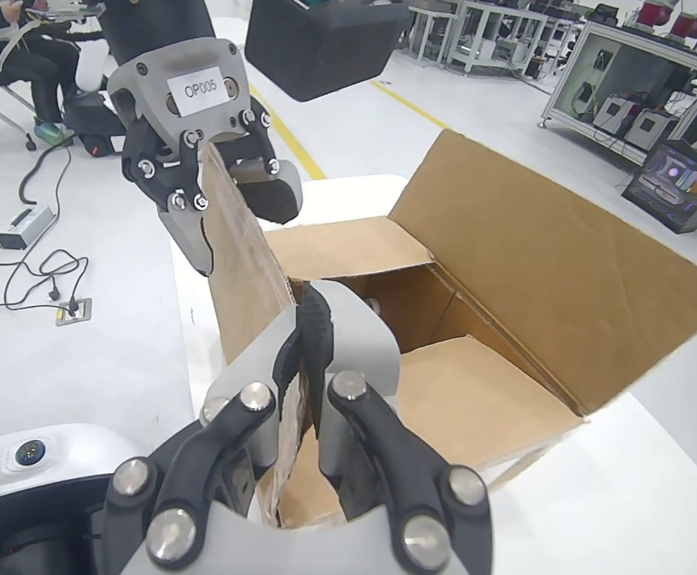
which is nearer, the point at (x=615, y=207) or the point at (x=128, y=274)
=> the point at (x=128, y=274)
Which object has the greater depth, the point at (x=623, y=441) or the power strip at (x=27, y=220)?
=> the power strip at (x=27, y=220)
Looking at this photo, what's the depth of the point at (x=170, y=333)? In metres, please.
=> 1.12 metres
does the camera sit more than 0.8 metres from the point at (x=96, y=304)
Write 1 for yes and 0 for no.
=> 1
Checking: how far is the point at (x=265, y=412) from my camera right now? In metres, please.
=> 0.08 metres
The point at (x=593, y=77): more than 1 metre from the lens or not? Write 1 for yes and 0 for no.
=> 1
